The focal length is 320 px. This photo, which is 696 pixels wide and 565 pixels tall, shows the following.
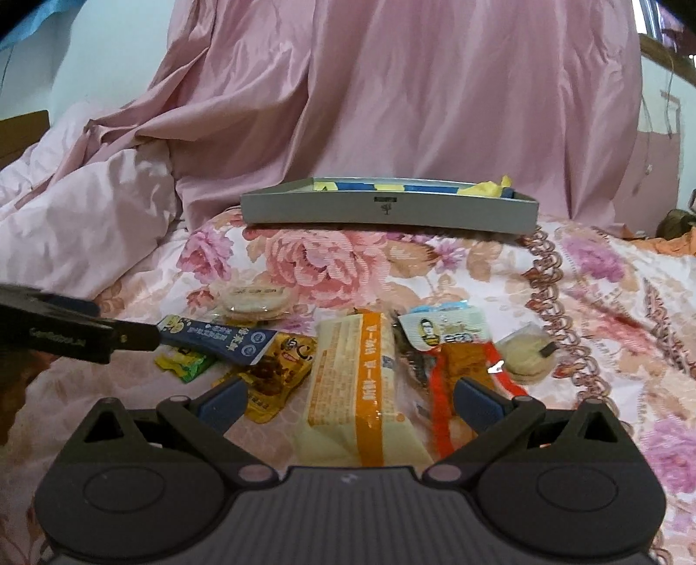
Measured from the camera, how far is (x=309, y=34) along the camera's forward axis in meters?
0.45

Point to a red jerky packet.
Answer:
(461, 370)

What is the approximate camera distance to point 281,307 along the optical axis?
0.977 feet

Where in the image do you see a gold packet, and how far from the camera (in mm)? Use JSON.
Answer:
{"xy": [279, 370], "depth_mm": 252}

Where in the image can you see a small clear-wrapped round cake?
(529, 352)

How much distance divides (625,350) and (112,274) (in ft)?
1.89

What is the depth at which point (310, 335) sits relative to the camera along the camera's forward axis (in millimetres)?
302

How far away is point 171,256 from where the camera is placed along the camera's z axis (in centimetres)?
43.1

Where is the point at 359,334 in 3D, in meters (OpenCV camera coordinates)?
(0.006, 0.022, 0.213)

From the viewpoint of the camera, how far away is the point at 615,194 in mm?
547

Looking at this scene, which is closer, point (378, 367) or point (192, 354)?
point (378, 367)

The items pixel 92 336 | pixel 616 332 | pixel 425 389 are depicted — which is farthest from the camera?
pixel 616 332

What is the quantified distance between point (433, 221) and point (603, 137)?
1.709 feet

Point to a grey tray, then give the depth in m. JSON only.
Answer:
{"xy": [387, 211], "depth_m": 0.324}

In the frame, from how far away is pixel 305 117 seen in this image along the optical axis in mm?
466

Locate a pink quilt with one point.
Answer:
[78, 217]

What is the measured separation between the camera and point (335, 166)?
59.0cm

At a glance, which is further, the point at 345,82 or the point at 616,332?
the point at 345,82

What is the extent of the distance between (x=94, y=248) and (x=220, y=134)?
0.27 meters

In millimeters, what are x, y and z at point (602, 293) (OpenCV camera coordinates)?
(285, -9, 285)

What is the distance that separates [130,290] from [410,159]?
0.52 m

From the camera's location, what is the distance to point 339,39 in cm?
42.5
